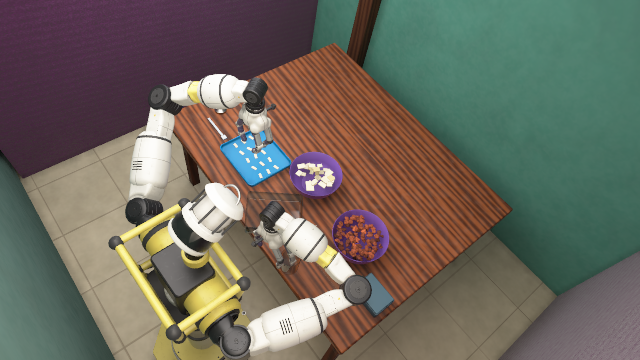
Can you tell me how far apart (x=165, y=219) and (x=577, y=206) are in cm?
240.9

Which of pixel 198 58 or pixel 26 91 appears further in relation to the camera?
pixel 198 58

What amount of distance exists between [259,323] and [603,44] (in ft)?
6.86

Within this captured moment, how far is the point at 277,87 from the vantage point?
2.93 metres

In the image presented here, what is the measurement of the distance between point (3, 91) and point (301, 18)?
227.2 cm

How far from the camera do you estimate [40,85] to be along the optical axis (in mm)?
2699

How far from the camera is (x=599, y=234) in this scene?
2.68 meters

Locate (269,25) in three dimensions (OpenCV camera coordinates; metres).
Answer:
(-0.416, -1.273, 3.605)

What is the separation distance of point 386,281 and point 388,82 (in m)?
1.84

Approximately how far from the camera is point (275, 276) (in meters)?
2.99

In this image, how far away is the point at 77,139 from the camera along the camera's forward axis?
318.8cm

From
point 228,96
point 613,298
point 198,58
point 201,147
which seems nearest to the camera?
point 228,96

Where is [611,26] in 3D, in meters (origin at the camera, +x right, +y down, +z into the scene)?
(1.396, -0.735, 2.095)

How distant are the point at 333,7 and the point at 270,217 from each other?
245.3 centimetres

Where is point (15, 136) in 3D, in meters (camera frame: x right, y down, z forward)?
(-1.980, -0.283, 2.845)

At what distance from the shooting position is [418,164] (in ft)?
8.96

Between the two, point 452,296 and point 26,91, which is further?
point 452,296

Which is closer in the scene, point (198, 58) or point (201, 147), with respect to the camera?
point (201, 147)

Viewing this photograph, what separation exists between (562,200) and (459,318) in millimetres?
1031

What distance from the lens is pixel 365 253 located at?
221.4 cm

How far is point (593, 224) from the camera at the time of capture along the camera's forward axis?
2.68m

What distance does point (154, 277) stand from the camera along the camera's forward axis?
190.3 cm

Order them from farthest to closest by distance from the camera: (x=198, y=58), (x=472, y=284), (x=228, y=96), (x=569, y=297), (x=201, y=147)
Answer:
1. (x=198, y=58)
2. (x=472, y=284)
3. (x=569, y=297)
4. (x=201, y=147)
5. (x=228, y=96)
